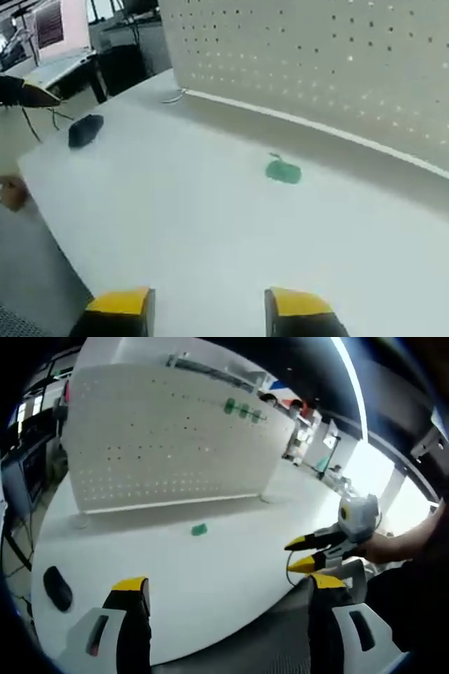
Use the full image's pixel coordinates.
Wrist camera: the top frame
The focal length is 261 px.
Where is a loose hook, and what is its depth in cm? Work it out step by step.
Location: (283, 169)
Edges: (266, 165), (300, 179)
Apparent size = sqrt((300 - 266)^2 + (179 - 165)^2) = 37 px
Actual size: about 4.6 cm
Distance = focal length * actual size / apparent size = 261 * 4.6 / 37 = 32.4 cm
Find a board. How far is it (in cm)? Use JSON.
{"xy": [288, 26], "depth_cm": 31.4}
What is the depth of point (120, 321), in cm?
7.6
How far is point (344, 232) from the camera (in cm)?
23.8
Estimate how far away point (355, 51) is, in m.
0.270
